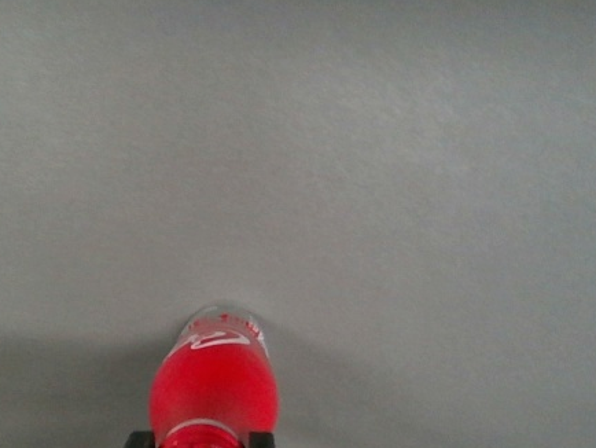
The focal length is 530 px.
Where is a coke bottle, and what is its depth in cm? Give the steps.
Location: (213, 389)
Edge pixels: (151, 424), (273, 426)
Apparent span = √((273 − 151)² + (426 − 424)²) = 122 px
Actual span ≈ 4.2 cm
Distance = focal length × actual span ÷ apparent span = 530 × 4.2 ÷ 122 = 18.2 cm
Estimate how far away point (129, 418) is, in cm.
32.2
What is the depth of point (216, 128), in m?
0.307
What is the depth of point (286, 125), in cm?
30.6
